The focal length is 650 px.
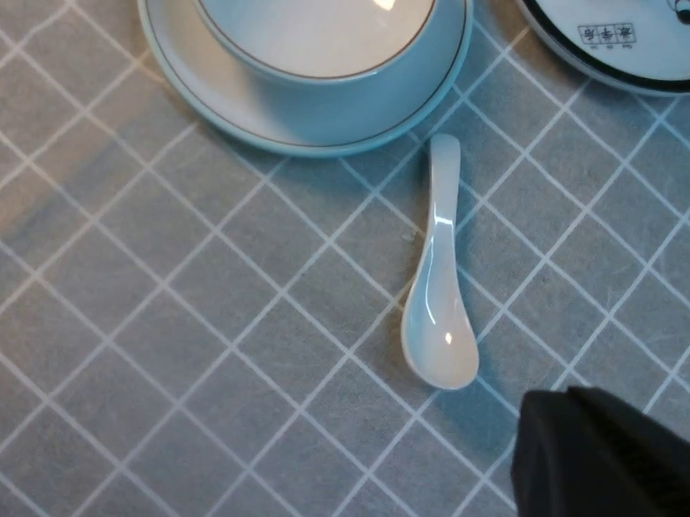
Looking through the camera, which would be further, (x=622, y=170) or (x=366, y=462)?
(x=622, y=170)

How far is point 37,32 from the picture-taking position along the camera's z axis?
34.5 centimetres

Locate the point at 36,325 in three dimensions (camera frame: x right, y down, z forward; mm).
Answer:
(-152, 33, 318)

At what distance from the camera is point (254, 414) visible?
1.078 ft

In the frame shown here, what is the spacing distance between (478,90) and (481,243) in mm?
92

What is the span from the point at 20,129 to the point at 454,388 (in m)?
0.256

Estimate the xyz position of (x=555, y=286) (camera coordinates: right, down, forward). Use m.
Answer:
(0.118, 0.016, 0.371)

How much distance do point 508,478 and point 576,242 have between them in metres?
0.138

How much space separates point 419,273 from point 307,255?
61 millimetres

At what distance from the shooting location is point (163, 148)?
1.131 ft

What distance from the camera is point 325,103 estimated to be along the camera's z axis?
1.159 feet

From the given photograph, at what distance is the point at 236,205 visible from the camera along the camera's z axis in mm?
346

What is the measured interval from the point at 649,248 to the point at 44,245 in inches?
13.13

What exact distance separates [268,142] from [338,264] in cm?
7.4

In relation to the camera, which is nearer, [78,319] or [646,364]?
[78,319]

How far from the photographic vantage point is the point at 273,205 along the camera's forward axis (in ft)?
1.147

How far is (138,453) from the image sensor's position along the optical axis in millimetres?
315

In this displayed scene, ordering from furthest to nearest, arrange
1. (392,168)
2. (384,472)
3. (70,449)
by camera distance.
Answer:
(392,168)
(384,472)
(70,449)

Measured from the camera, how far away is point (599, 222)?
1.257 ft

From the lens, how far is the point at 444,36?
369 millimetres

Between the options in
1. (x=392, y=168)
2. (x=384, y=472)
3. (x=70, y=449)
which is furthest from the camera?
(x=392, y=168)

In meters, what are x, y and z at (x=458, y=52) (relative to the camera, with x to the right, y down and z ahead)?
(0.062, -0.114, 0.366)
